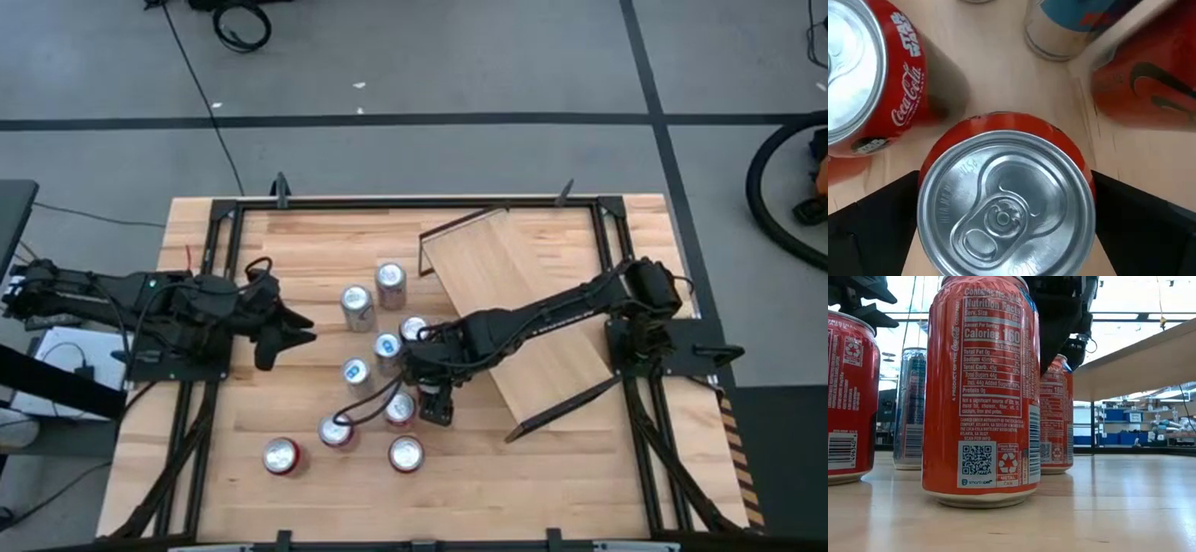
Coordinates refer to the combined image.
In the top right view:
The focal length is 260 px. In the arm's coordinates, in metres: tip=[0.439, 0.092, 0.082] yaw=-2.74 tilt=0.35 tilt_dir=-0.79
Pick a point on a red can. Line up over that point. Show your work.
Red can: pixel (1005, 204)
Where the gripper would land: (1005, 179)
Error right in the picture ≈ 0.001 m
Error up in the picture ≈ -0.002 m
Picture right, in the arm's axes = (cos(yaw), sin(yaw)) = (cos(-2.74), sin(-2.74)) = (-0.920, -0.391)
Picture up, in the arm's axes = (-sin(yaw), cos(yaw)) = (0.391, -0.920)
Move = error right × picture right + error up × picture up = 0.001 × (-0.920, -0.391) + (-0.002) × (0.391, -0.920) = (-0.002, 0.001) m
New position = tip + move = (0.439, 0.092) + (-0.002, 0.001) = (0.437, 0.093) m
Length of the move = √((-0.002)² + 0.001²) = 0.002 m
Lined up already (within 0.02 m)? 0.002 < 0.02, so yes
